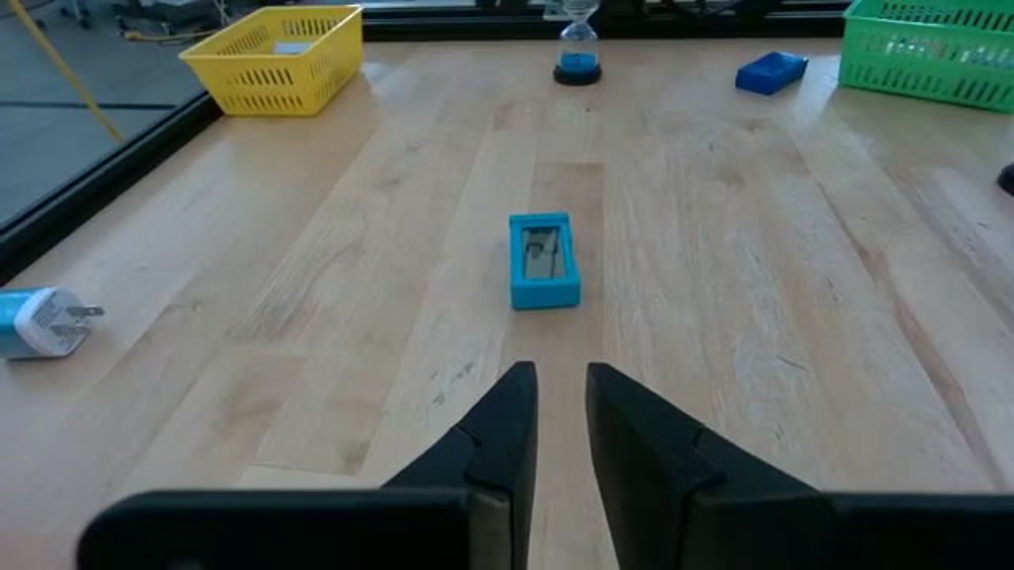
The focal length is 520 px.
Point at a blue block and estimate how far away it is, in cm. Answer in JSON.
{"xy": [777, 70], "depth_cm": 43.8}
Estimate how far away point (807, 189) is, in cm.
32.8
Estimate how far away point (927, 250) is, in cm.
27.7
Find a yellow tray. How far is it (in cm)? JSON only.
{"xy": [259, 81], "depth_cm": 42.8}
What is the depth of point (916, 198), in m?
0.314
